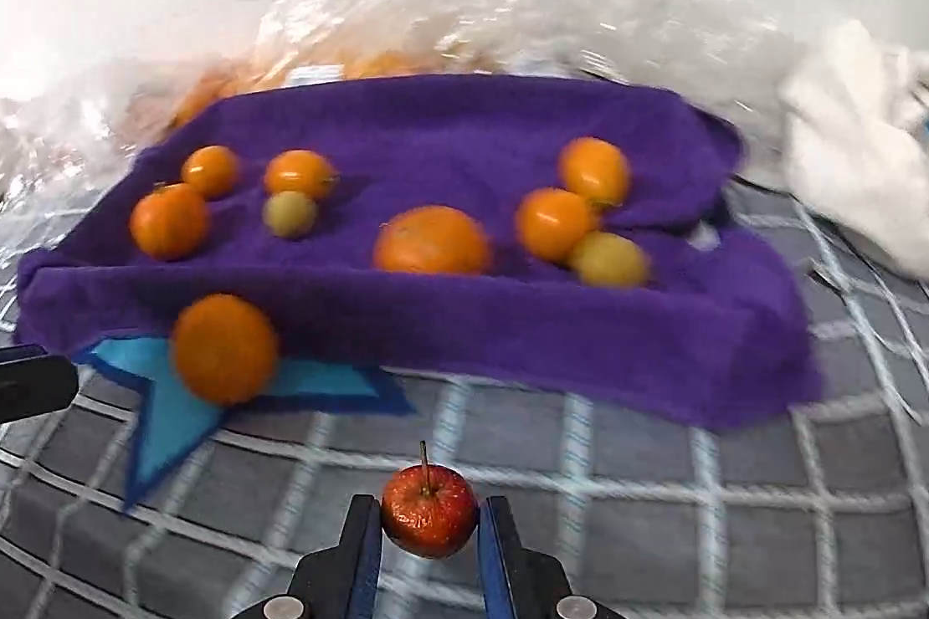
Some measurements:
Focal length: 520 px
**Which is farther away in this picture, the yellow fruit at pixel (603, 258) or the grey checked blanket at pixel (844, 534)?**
yellow fruit

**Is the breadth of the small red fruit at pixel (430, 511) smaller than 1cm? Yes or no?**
no

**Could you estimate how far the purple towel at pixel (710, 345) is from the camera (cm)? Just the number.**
14.2

